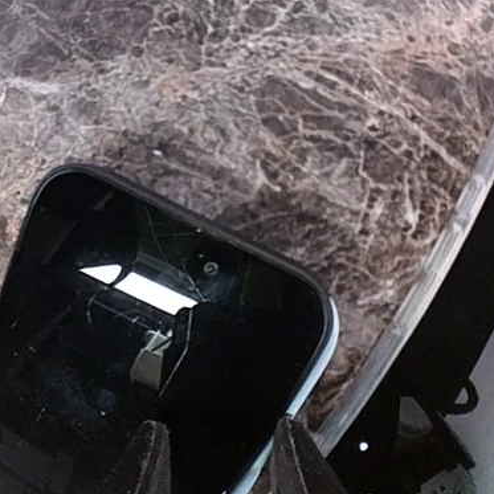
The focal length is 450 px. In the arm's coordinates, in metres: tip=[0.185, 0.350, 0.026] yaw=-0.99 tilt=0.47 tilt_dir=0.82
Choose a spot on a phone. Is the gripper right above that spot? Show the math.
Phone: at (139, 314)
Spot straight below the gripper: (225, 426)
Offset right in the image ~ -0.020 m
Offset up in the image ~ 0.028 m
Image right, in the arm's axes = (cos(yaw), sin(yaw)) = (cos(-0.99), sin(-0.99)) = (0.549, -0.836)
Image up, in the arm's axes = (-sin(yaw), cos(yaw)) = (0.836, 0.549)
Move = offset right * image right + offset up * image up = -0.020 * (0.549, -0.836) + 0.028 * (0.836, 0.549) = (0.012, 0.032) m
Goal = tip + move = (0.185, 0.350) + (0.012, 0.032) = (0.197, 0.382) m
Distance to move = sqrt(0.012**2 + 0.032**2) = 0.034 m
Lined up (within 0.02 m)? 0.034 >= 0.02, so no
